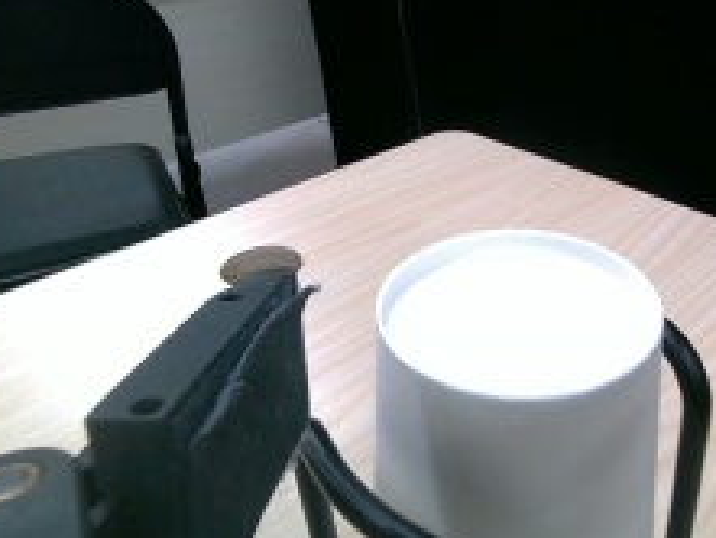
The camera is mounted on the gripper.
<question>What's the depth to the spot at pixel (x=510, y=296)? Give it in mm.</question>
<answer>154 mm</answer>
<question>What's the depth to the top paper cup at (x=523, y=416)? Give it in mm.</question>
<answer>125 mm</answer>
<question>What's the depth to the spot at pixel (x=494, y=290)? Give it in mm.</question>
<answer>157 mm</answer>
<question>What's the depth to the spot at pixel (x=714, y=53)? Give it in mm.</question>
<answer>986 mm</answer>
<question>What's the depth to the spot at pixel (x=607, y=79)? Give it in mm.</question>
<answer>1156 mm</answer>
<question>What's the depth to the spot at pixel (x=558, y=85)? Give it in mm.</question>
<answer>1243 mm</answer>
